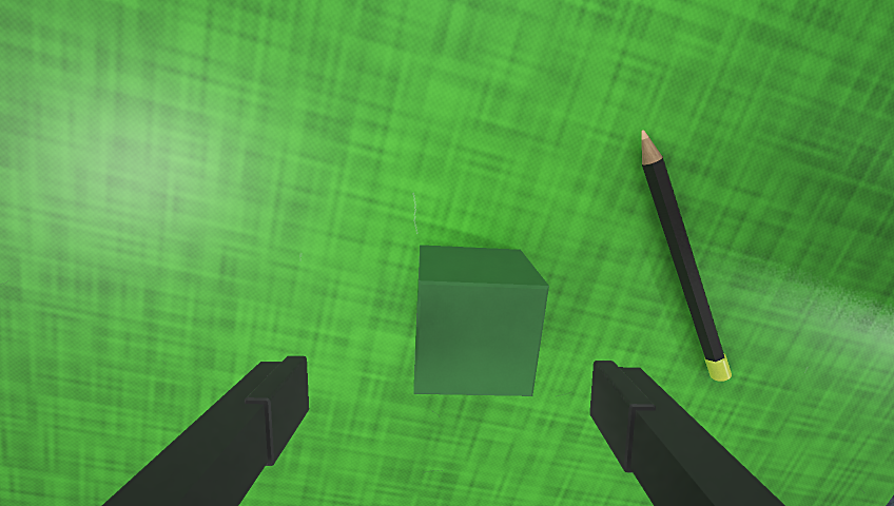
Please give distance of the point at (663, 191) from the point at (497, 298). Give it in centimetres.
9.8 centimeters.

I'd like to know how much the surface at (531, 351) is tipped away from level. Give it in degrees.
2 degrees.

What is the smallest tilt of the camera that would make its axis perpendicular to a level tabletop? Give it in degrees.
18 degrees.

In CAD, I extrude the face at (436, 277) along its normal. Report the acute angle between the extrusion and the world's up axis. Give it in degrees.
88 degrees.

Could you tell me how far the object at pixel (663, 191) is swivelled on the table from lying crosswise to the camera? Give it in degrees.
64 degrees.

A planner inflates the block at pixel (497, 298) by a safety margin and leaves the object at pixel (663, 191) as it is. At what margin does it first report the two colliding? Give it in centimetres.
6.6 centimeters.

